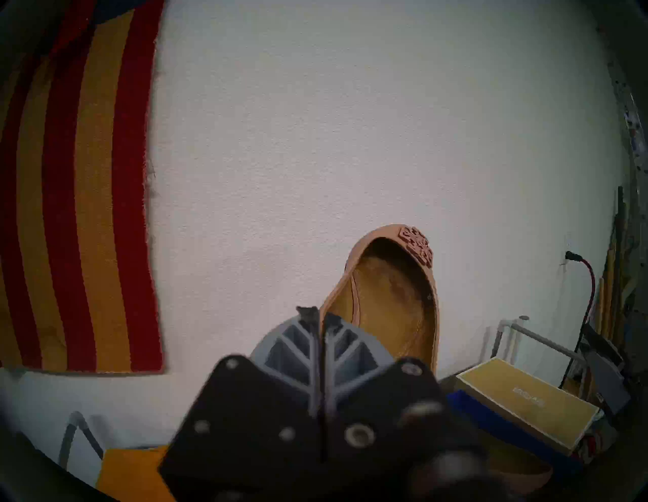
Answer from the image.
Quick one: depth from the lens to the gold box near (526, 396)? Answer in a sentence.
The distance from the camera to the gold box near (526, 396) is 398 mm.
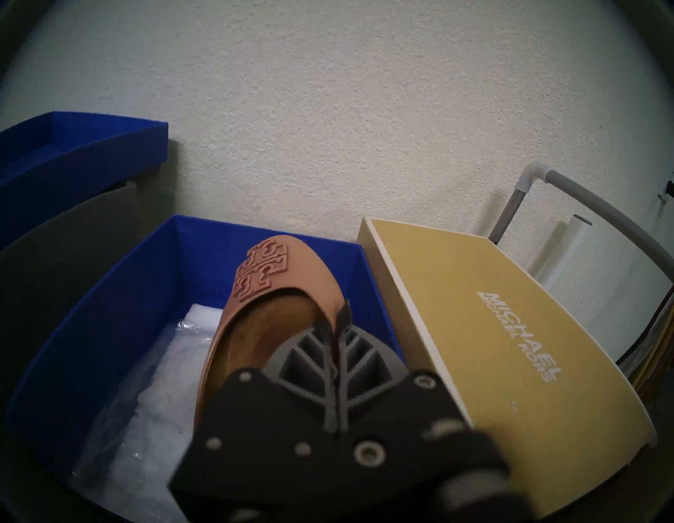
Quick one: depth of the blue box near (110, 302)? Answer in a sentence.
The distance from the camera to the blue box near (110, 302) is 126 mm.
